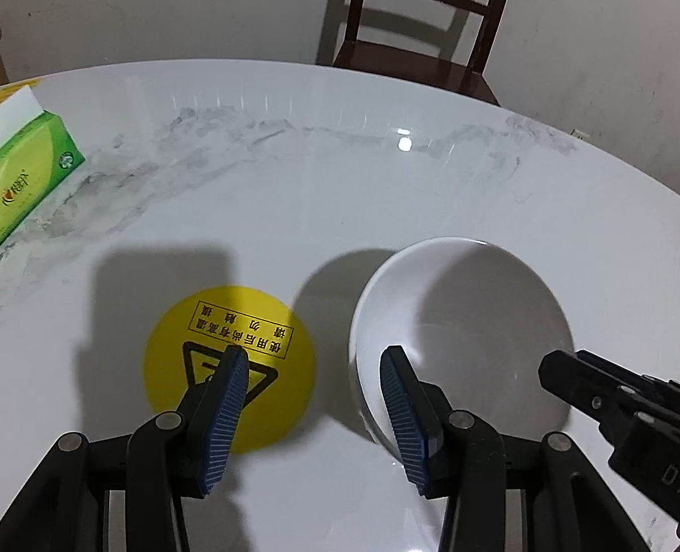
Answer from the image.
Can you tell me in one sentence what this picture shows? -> A black gripper is held over a white marble-patterned table, next to a white bowl and a round yellow warning sticker.
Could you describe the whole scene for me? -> A white, marble-patterned table with a curved edge fills most of the view, with a white bowl, a round yellow warning sticker and a green packet on it. Black gripper parts reach in from the bottom and right side. Behind the table, a dark brown wooden chair stands near a plain pale wall.
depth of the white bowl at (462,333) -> 7.5 inches
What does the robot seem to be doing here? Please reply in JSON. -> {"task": "reaching for or handling a white bowl on a table", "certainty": "likely"}
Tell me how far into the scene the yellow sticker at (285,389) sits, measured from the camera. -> 7.0 inches
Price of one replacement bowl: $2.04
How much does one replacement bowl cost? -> $2.04
